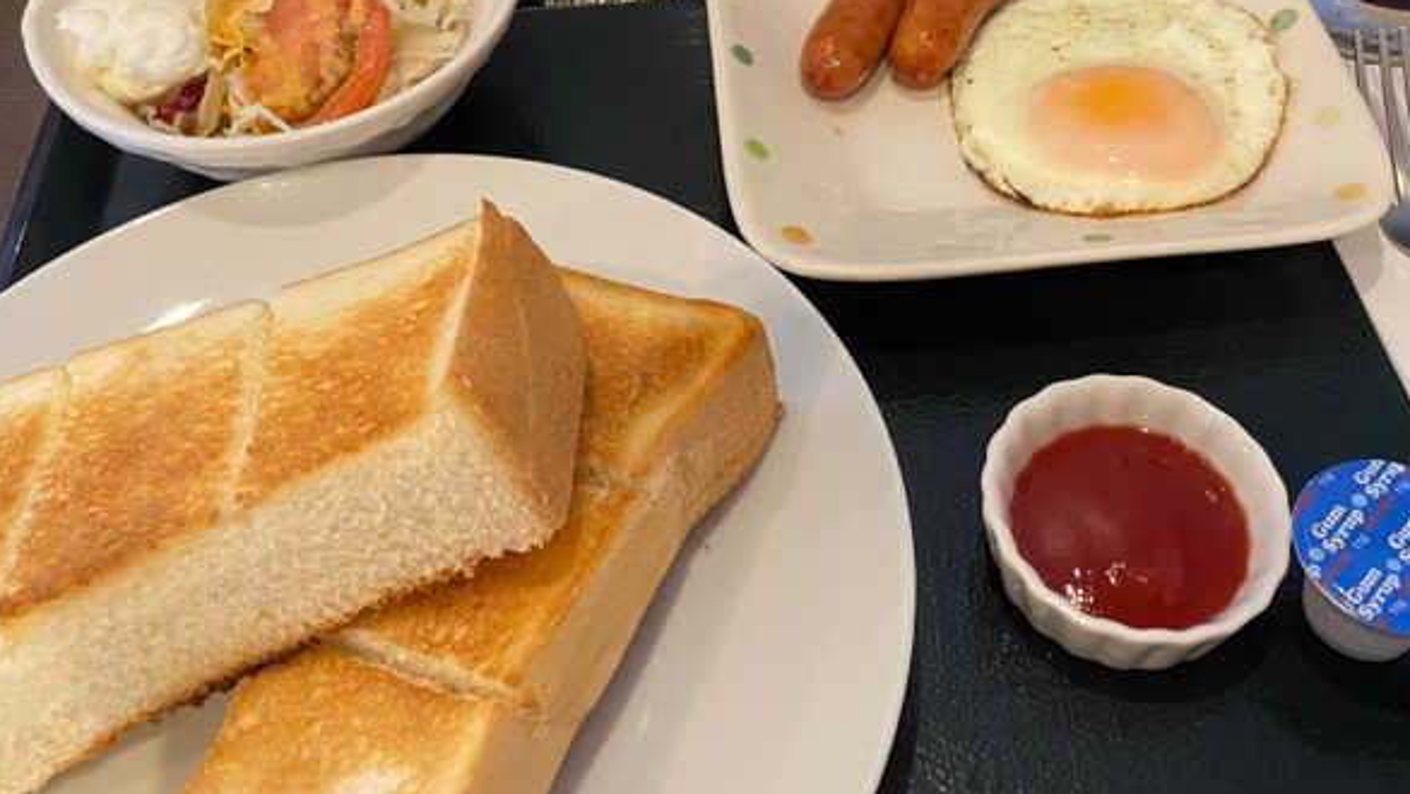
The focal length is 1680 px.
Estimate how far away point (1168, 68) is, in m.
0.455
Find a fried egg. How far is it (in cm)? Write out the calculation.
Position in the image: (1120, 97)
Edge pixels: (951, 104), (1288, 92)
Span in pixels = sqrt((1288 - 951)^2 + (104 - 92)^2) = 337 px
True span ≈ 9.0 cm
Depth = focal length * true span / span in pixels = 1680 * 9.0 / 337 = 44.9 cm
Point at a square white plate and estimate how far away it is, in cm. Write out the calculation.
Position in the image: (905, 140)
Edge pixels: (718, 78), (1348, 73)
Span in pixels = sqrt((1348 - 718)^2 + (78 - 73)^2) = 630 px
True span ≈ 16.7 cm
Depth = focal length * true span / span in pixels = 1680 * 16.7 / 630 = 44.5 cm
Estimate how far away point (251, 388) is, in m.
0.344
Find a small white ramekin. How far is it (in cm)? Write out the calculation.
Position in the image: (1156, 419)
Edge pixels: (1009, 415), (1262, 609)
Span in pixels = sqrt((1262 - 1009)^2 + (609 - 415)^2) = 319 px
True span ≈ 6.8 cm
Depth = focal length * true span / span in pixels = 1680 * 6.8 / 319 = 35.8 cm
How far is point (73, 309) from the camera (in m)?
0.388
